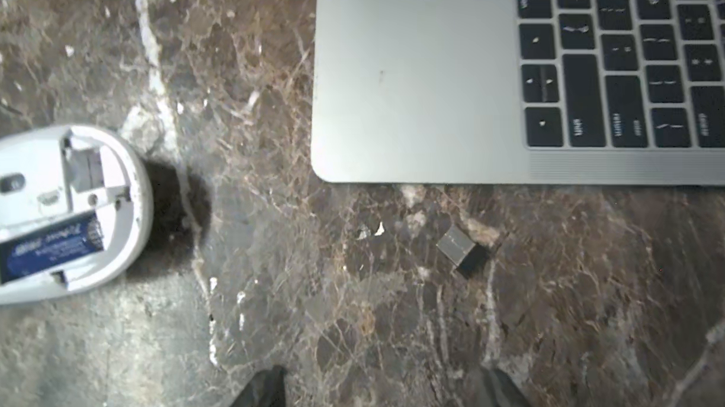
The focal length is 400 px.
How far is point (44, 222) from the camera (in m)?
0.147
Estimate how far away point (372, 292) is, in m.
0.168
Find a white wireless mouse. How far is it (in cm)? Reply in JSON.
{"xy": [29, 217], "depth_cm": 14.6}
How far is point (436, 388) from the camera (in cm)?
16.1
